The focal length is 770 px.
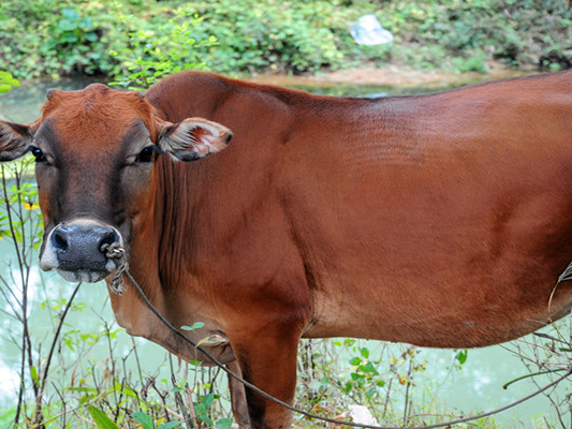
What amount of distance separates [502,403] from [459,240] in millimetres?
2908

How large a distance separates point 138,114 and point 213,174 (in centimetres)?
49

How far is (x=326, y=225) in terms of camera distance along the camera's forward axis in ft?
12.1

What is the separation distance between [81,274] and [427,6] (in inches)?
517

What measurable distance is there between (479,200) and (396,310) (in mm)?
662

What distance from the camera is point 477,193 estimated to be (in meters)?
3.58

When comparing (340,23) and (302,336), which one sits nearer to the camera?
(302,336)

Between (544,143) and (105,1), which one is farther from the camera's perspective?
(105,1)

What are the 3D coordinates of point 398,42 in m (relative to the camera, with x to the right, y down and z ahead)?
(2.04, -3.12, 13.92)

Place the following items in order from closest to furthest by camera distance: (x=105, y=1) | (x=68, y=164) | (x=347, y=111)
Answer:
(x=68, y=164) < (x=347, y=111) < (x=105, y=1)

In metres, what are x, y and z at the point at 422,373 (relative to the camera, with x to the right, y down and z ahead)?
(1.13, 1.32, 6.38)

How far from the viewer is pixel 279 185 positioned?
3.69 m

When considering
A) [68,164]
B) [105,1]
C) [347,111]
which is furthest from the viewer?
[105,1]

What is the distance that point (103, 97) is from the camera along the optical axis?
136 inches

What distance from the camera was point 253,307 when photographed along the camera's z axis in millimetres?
3578

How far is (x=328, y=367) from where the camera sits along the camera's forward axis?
533 cm

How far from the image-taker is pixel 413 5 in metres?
14.9

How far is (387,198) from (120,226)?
124 cm

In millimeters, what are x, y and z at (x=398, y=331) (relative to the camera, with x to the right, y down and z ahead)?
(557, 581, 3800)

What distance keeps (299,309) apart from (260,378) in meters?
0.37

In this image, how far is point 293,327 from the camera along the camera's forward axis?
11.9 feet

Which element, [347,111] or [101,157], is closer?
[101,157]

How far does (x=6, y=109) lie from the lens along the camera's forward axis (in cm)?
1102
